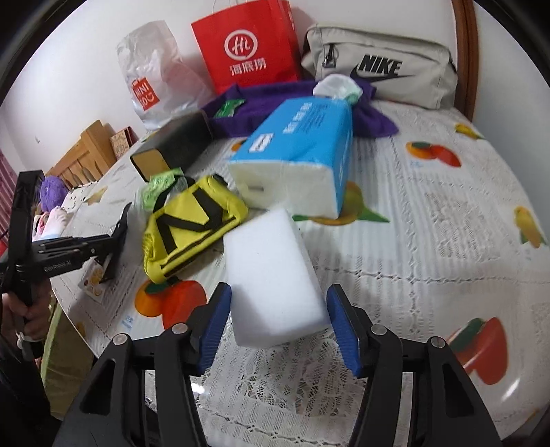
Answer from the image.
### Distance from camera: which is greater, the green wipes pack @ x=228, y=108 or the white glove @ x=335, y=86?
The green wipes pack.

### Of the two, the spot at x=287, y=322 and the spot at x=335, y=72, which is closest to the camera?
The spot at x=287, y=322.

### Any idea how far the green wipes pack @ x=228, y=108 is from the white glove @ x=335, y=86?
Around 0.251 meters.

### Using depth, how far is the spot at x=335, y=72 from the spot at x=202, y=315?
Around 0.485 meters.

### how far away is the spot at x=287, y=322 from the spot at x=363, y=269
Around 0.072 meters.

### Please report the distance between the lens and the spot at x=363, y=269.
Around 0.141 meters.

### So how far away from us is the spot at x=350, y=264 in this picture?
Around 0.146 meters.

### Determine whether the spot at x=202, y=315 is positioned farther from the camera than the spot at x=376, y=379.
Yep.

